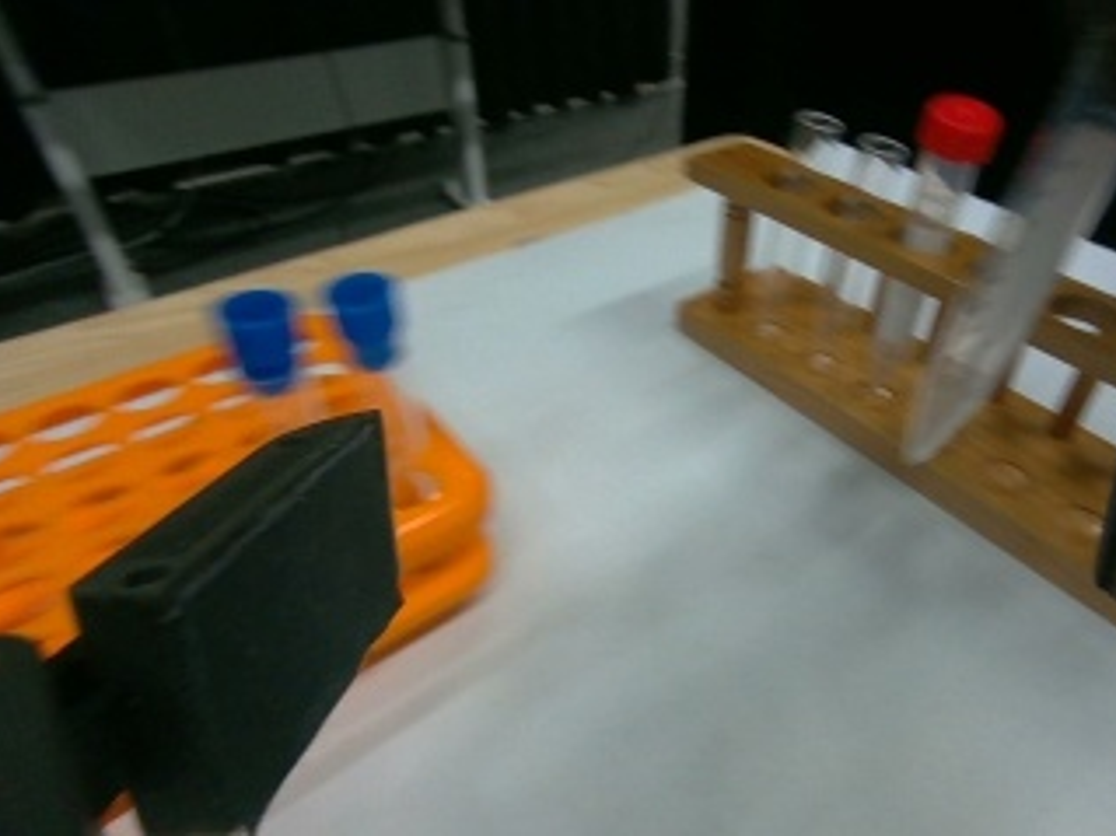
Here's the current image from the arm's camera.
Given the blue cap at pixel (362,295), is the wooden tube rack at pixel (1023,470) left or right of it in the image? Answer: right
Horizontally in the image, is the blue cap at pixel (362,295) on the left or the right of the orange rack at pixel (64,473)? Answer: right
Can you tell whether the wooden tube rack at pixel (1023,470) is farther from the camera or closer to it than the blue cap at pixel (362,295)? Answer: farther
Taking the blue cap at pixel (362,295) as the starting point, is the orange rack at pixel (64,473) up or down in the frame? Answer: down
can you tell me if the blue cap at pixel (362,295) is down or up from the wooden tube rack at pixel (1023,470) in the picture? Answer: up
